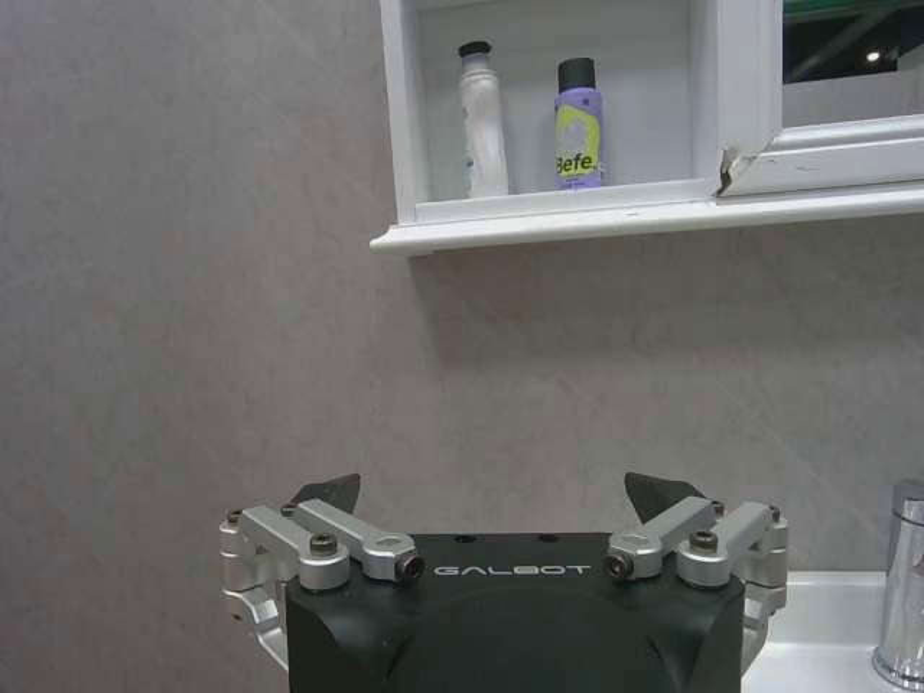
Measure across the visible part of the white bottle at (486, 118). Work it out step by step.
Physical size ≈ 3.5 cm
Edges: (464, 121), (501, 117)
Apparent size = √((501 − 464)² + (121 − 117)²) = 37 px
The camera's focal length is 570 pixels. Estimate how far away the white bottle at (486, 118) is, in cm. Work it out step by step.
Distance from the camera = focal length × physical size / apparent size = 570 × 3.5 / 37 = 53.9 cm
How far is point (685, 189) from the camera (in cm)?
47.4
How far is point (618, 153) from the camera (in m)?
0.575
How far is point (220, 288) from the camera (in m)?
0.659
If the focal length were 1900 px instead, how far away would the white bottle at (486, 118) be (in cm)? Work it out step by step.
Distance from the camera = focal length × physical size / apparent size = 1900 × 3.5 / 37 = 179.7 cm
